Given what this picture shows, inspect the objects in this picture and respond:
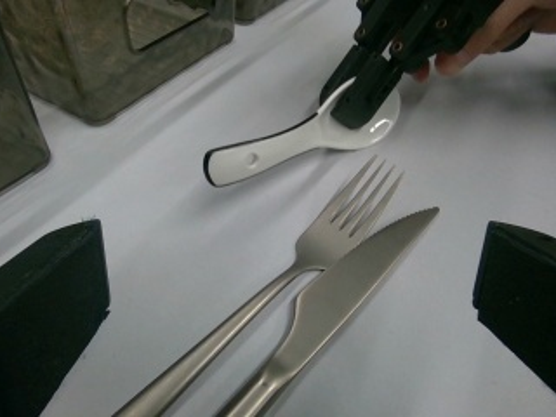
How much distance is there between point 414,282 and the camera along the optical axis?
17.0cm

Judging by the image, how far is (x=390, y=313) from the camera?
0.16 m

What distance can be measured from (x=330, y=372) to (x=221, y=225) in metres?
0.08

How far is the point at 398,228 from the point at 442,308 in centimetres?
4.3

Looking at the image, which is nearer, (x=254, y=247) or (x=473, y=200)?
(x=254, y=247)

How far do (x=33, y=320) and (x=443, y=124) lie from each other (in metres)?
0.26

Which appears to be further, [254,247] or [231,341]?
[254,247]

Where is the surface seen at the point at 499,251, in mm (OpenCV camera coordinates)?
(44, 8, 77)

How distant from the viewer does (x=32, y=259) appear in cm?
6.7

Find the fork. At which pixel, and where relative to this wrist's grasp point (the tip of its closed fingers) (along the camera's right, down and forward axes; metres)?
(306,252), offset (0.009, 0.014, 0.059)

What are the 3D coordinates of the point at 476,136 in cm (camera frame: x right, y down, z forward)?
(13.0, -4.7, 25.3)

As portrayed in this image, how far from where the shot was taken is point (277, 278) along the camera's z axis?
161 mm

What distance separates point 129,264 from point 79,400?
0.06 metres

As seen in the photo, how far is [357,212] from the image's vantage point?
19.5cm

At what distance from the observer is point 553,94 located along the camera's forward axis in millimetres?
302

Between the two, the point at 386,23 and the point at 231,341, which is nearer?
the point at 231,341

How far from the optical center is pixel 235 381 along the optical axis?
0.13 metres

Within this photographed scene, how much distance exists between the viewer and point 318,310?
6.08 inches
